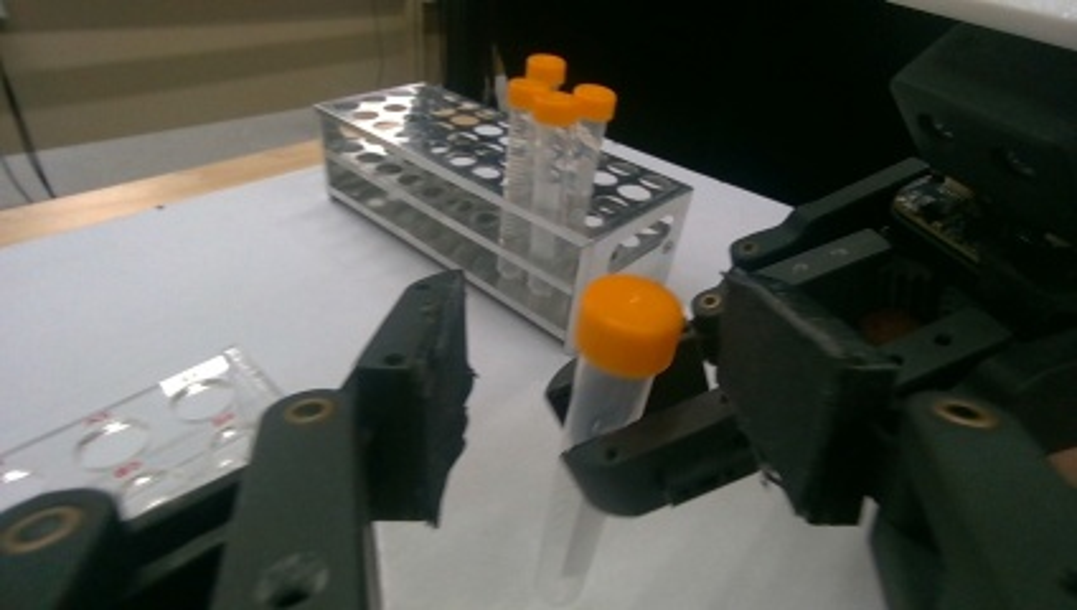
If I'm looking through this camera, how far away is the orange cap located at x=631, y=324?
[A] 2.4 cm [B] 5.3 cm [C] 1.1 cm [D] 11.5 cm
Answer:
[D] 11.5 cm
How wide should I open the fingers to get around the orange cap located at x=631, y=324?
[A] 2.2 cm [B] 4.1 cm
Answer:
[A] 2.2 cm
